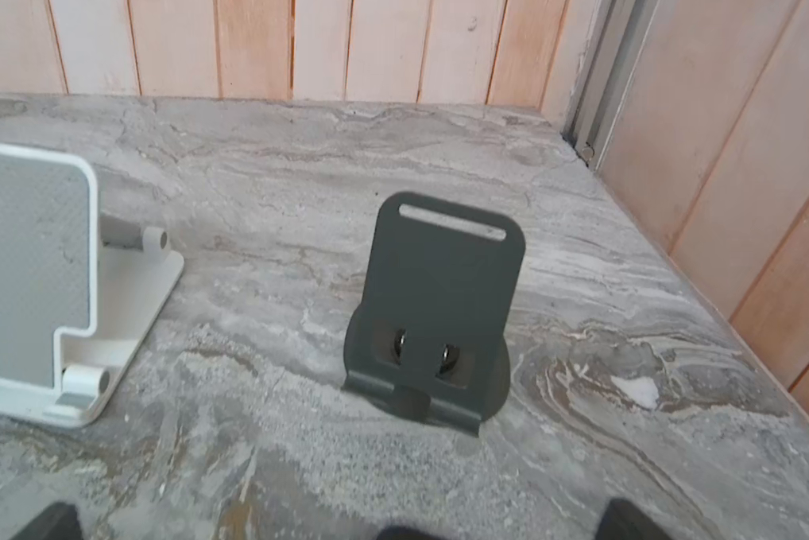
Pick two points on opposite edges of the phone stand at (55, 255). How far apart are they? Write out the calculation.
Physical size: about 10.6 cm
Edge pixels: (32, 420), (70, 155)
Size in the image = sqrt((70 - 32)^2 + (420 - 155)^2) = 268 px
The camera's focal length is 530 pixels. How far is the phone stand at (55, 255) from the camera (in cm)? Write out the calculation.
Distance = focal length * physical size / size in the image = 530 * 10.6 / 268 = 21.0 cm
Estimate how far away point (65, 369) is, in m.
0.225
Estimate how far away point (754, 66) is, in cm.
35.5
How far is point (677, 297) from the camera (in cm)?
31.5
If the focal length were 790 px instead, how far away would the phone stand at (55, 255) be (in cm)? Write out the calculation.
Distance = focal length * physical size / size in the image = 790 * 10.6 / 268 = 31.2 cm
